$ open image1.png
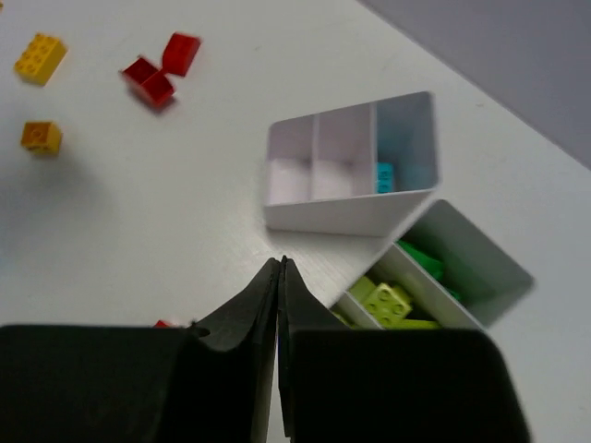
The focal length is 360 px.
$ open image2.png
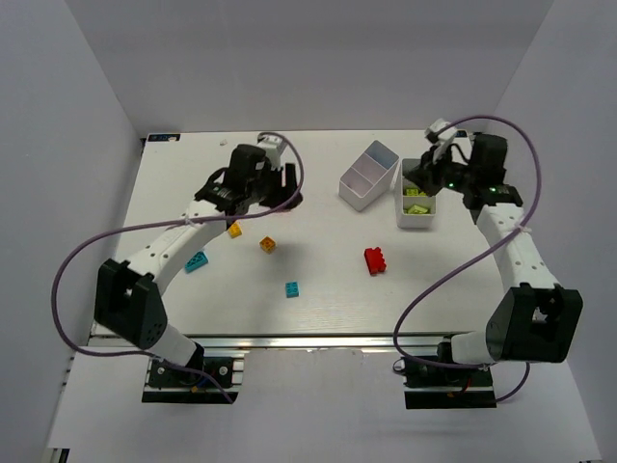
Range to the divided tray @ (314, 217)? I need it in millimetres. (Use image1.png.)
356 millimetres
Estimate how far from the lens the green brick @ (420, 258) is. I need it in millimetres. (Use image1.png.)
309 millimetres
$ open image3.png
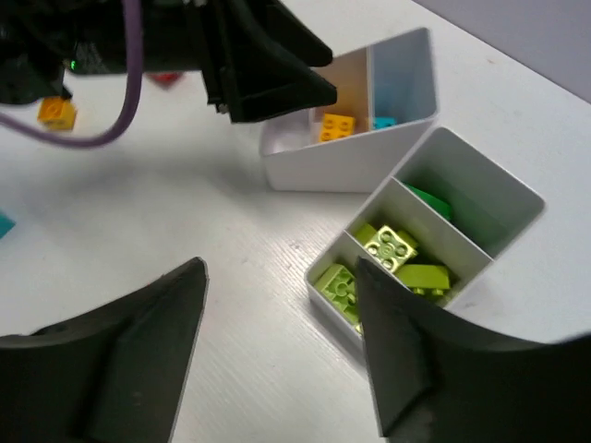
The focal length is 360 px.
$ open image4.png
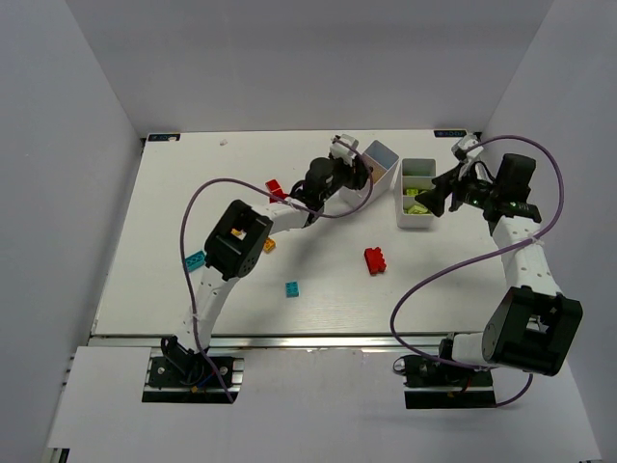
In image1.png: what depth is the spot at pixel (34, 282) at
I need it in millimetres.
380 millimetres
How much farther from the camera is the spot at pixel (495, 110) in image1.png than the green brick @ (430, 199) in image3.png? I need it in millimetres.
174 millimetres
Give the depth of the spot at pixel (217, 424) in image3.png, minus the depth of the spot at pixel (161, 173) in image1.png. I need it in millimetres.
-104 millimetres
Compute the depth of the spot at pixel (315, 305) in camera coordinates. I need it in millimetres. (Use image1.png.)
96 millimetres
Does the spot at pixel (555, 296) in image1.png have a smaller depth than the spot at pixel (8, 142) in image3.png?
yes
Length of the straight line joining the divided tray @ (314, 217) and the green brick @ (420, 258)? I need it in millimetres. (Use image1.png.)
107 millimetres
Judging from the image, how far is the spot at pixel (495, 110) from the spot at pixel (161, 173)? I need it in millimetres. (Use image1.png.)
429 millimetres
